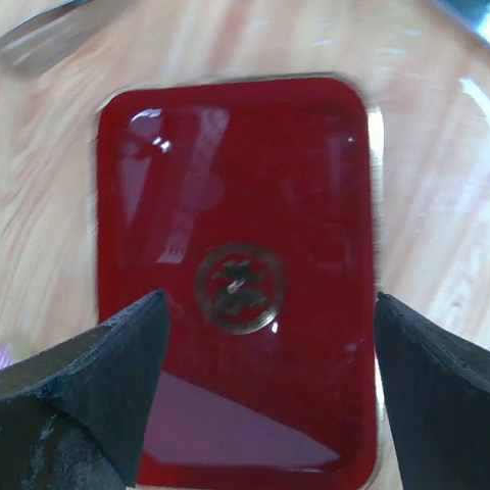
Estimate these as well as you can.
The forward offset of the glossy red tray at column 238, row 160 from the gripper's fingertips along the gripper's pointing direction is 0.13 meters.
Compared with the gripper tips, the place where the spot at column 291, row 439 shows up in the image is lower.
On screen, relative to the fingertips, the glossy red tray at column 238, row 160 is higher.
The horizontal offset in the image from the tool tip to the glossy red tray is 0.02 meters to the left.
